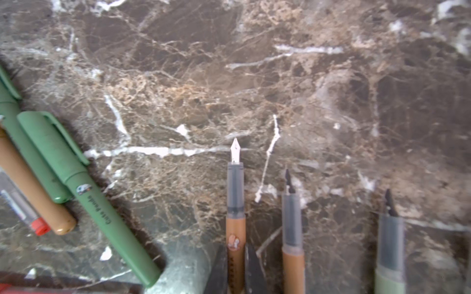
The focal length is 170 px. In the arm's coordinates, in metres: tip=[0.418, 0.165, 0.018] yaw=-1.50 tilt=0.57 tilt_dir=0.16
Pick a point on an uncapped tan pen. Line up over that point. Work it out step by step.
Uncapped tan pen: at (235, 203)
Going straight down, the gripper lands at: (242, 242)
Gap right in the image: about -0.004 m
Gap up in the image: about 0.021 m
Image right, in the arm's axes = (cos(yaw), sin(yaw)) = (cos(-1.50), sin(-1.50)) = (0.071, -0.997)
Image up, in the arm's axes = (-sin(yaw), cos(yaw)) = (0.997, 0.071)
Move = gap right * image right + gap up * image up = -0.004 * (0.071, -0.997) + 0.021 * (0.997, 0.071) = (0.021, 0.005) m
Target = tip + move = (0.418, 0.165) + (0.021, 0.005) = (0.439, 0.170) m
Length of the move = sqrt(0.021^2 + 0.005^2) = 0.022 m
Already lined up (within 0.02 m)? 0.022 >= 0.02, so no
